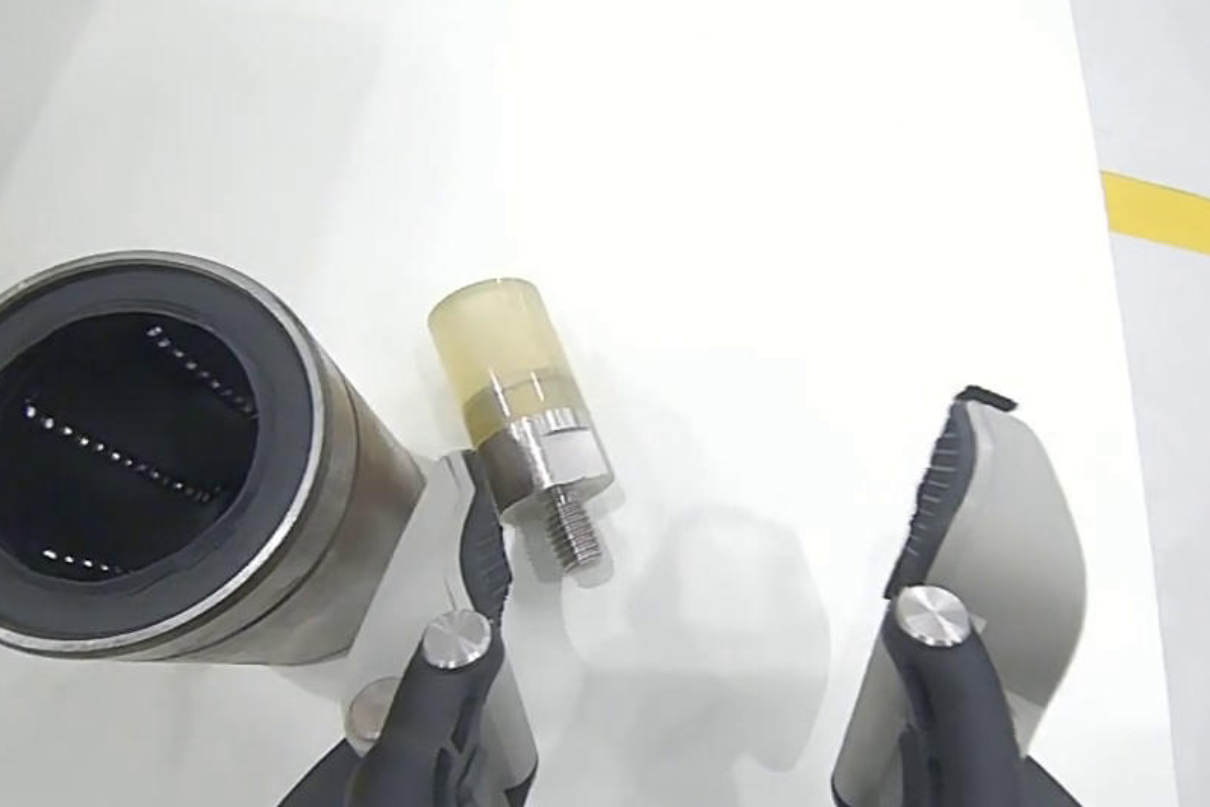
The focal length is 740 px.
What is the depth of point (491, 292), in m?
0.159
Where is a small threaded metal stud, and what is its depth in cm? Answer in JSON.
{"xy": [518, 411], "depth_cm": 15.0}
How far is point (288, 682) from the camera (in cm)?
14.5
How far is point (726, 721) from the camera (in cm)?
15.5
